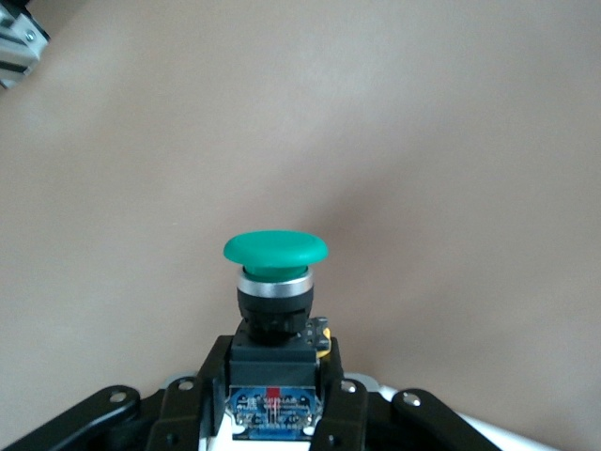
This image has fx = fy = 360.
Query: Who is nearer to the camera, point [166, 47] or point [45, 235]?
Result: Point [166, 47].
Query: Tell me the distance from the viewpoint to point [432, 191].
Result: 0.413 m.
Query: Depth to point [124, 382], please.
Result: That's 0.500 m.
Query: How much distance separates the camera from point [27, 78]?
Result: I'd estimate 0.410 m.
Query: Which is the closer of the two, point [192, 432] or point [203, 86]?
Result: Should be point [192, 432].
